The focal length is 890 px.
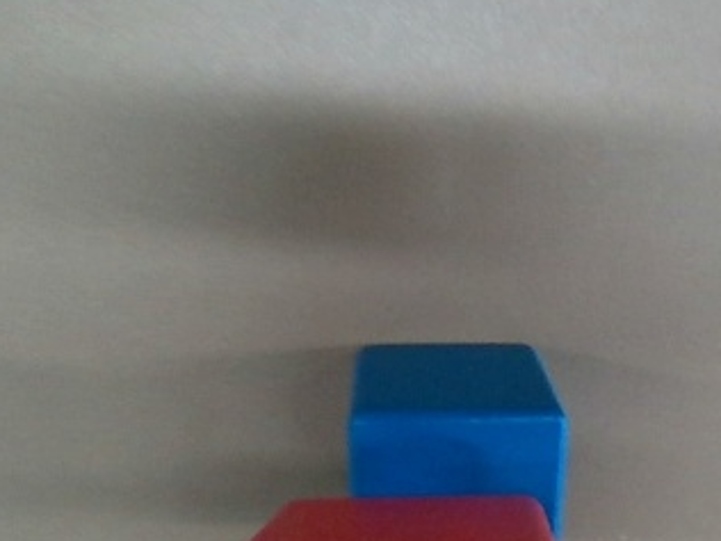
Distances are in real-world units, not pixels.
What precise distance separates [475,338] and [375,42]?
0.080 m

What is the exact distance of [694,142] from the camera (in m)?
0.223

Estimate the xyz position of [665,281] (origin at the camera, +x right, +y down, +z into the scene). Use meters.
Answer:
(0.082, 0.003, 0.231)

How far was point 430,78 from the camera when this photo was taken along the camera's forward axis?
222 mm

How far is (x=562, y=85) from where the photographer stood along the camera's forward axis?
22.1 cm

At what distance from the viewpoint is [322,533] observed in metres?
0.145

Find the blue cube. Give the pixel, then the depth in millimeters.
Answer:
[459, 430], 194 millimeters

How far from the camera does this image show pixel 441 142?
22.6cm

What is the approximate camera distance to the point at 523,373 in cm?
21.8

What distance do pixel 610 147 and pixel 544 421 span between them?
7.5cm

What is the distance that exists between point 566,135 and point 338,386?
90mm

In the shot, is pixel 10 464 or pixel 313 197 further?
pixel 10 464

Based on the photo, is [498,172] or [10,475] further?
[10,475]

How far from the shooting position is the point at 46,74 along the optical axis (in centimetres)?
22.7

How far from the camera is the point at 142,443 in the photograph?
9.74 inches

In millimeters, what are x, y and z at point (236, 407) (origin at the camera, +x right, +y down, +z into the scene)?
(-33, 38, 244)

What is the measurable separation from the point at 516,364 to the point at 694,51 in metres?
0.090

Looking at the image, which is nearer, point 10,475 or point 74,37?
point 74,37
